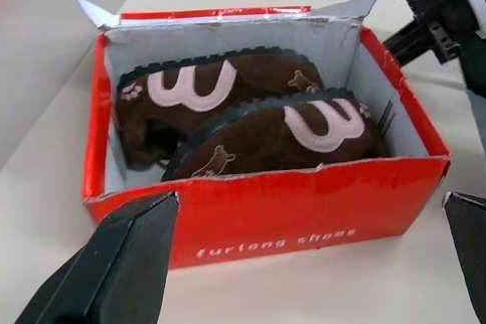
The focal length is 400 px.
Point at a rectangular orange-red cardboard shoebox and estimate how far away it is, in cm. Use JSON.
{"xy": [273, 212], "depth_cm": 21.3}
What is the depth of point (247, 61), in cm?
26.2
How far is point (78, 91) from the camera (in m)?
0.334
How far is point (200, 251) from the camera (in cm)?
23.0
